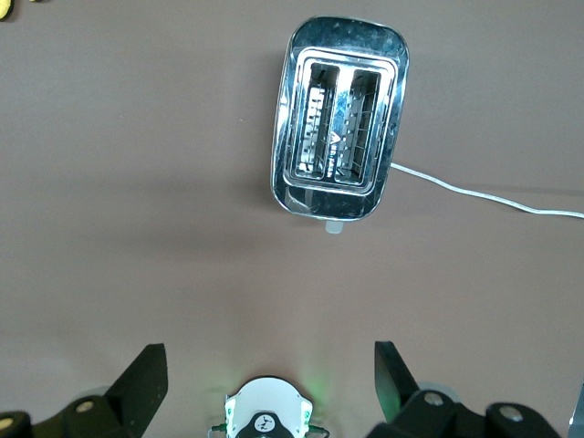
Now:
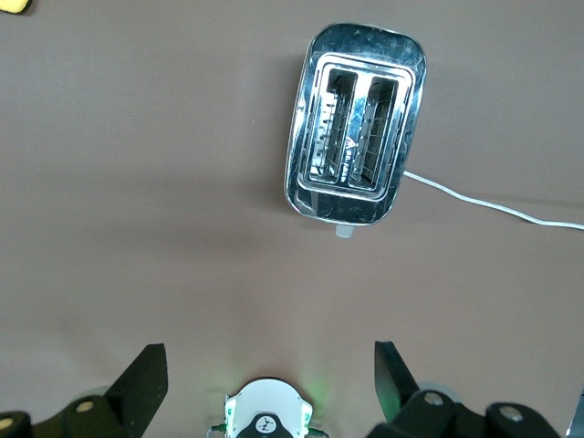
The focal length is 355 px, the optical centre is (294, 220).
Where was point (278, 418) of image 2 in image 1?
[277, 416]
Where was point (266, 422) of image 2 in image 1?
[265, 420]
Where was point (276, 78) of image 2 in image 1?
[262, 75]
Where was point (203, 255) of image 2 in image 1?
[196, 255]
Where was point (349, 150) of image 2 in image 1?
[333, 144]
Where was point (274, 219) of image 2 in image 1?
[265, 217]
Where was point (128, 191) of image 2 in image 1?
[118, 194]
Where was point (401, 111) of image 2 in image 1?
[385, 104]
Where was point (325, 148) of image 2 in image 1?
[312, 144]
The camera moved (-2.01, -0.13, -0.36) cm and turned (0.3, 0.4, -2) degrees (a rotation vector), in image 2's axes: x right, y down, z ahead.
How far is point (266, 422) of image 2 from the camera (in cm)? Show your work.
Match in image 1: (265, 420)
Lens distortion: small
With the camera's turn undone = (265, 420) rotated by (-0.3, -0.4, 2) degrees = (255, 421)
Parallax in x = 255 - 266 = -11 px
Pixels from centre = 255 - 294 = -39 px
Depth = (focal length * move right - pixels from centre * move ahead) / parallax = (355 * (-2.01) - (-39) * (-0.36)) / (-11) = (-713.55 - 14.04) / (-11) = -727.59 / (-11) = 66.1 cm
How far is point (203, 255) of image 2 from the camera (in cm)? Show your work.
Match in image 1: (196, 255)
Lens distortion: small
With the camera's turn undone = (196, 255) rotated by (-0.3, -0.4, 2) degrees = (192, 253)
Parallax in x = 192 - 203 = -11 px
Pixels from centre = 192 - 294 = -102 px
Depth = (focal length * move right - pixels from centre * move ahead) / parallax = (355 * (-2.01) - (-102) * (-0.36)) / (-11) = (-713.55 - 36.72) / (-11) = -750.27 / (-11) = 68.2 cm
